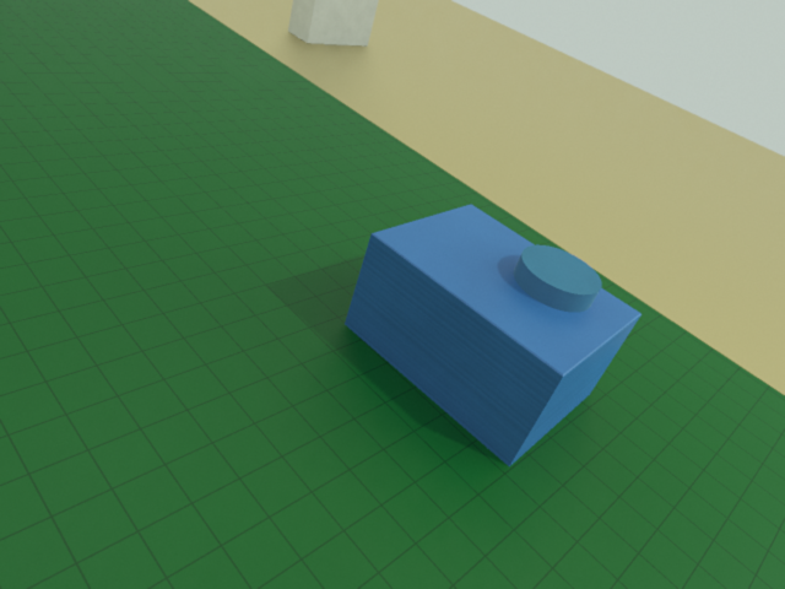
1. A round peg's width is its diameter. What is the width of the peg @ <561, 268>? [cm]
3.4
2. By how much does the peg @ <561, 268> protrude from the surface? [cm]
0.9
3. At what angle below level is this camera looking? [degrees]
34
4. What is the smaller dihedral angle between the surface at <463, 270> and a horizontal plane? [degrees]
0
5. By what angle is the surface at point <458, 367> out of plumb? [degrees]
0
